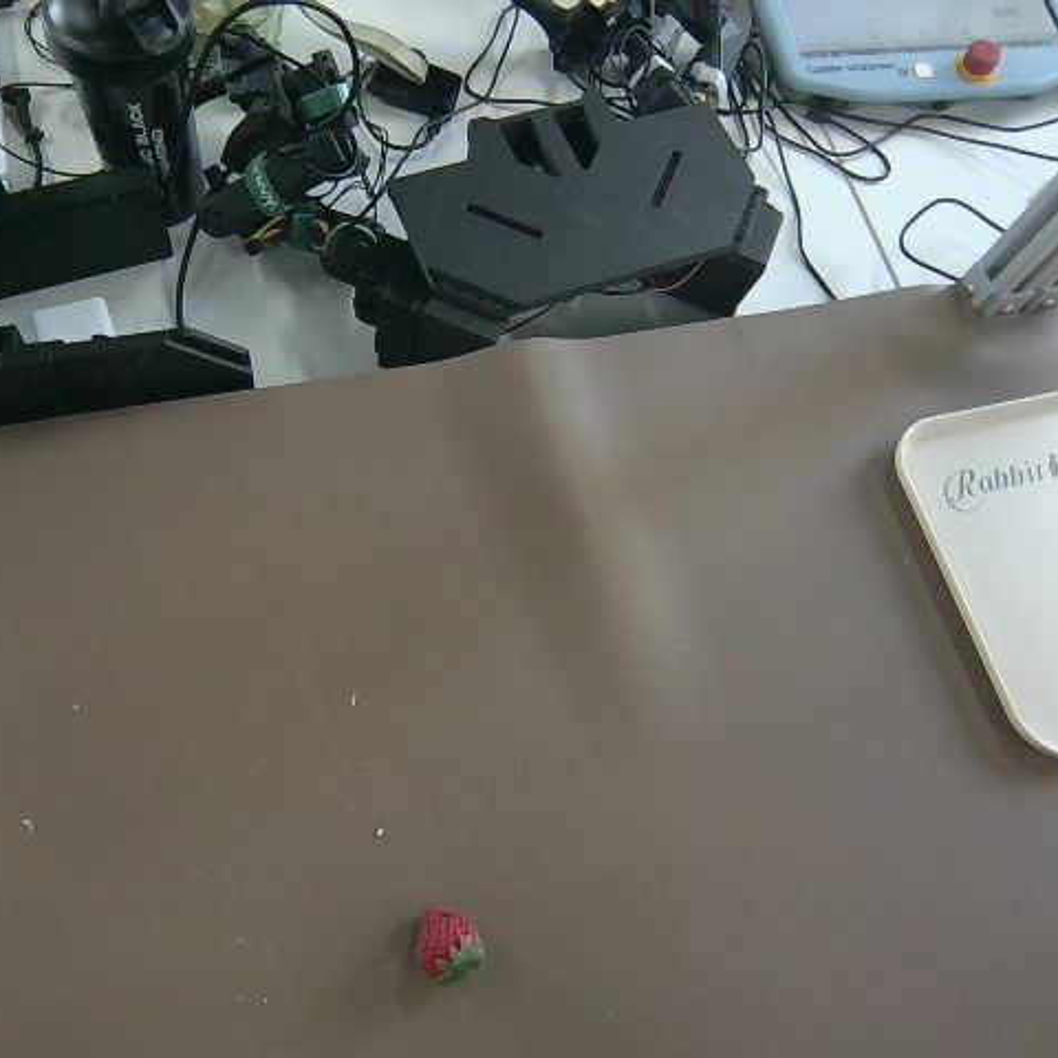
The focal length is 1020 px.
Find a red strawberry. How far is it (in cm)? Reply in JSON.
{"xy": [450, 948], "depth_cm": 48.9}
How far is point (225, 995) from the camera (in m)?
0.50
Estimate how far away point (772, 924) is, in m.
0.54
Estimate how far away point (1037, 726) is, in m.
0.59
